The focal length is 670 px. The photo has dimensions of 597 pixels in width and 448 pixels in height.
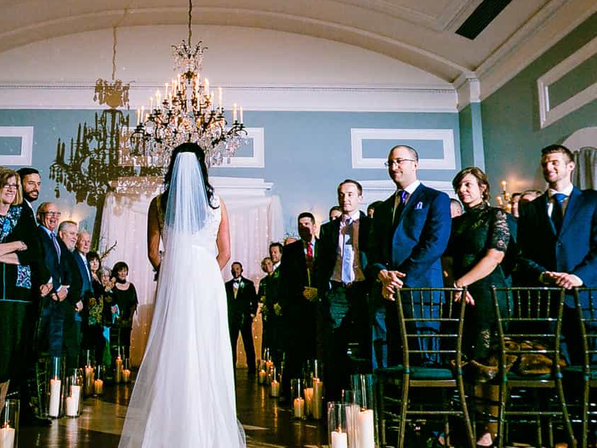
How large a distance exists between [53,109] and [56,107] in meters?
0.06

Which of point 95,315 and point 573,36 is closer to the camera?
point 95,315

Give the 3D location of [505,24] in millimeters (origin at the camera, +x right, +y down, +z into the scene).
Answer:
(2606, -2597, 9278)

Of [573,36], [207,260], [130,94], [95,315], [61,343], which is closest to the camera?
[207,260]

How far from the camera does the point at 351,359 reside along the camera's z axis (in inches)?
158

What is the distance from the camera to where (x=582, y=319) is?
11.2 feet

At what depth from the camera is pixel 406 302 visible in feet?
11.1

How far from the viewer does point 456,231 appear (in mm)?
3901

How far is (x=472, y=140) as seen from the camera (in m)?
10.5

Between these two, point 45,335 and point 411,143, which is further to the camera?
point 411,143

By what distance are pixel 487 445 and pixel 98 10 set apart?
8.12 metres

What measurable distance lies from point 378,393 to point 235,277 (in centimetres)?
566

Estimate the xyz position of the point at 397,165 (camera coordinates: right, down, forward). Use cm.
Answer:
(50, -31, 368)

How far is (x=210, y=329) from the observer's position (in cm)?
253

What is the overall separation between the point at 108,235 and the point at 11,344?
20.8 ft

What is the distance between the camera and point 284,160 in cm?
1036

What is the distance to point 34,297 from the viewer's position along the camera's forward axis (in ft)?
13.2

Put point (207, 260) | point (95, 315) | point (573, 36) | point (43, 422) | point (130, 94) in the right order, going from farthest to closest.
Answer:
point (130, 94) > point (573, 36) > point (95, 315) > point (43, 422) > point (207, 260)

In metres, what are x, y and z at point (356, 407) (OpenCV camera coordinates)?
(0.24, 0.84, 3.14)

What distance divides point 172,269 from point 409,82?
884 cm

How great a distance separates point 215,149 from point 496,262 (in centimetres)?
618

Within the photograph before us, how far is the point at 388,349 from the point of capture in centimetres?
359
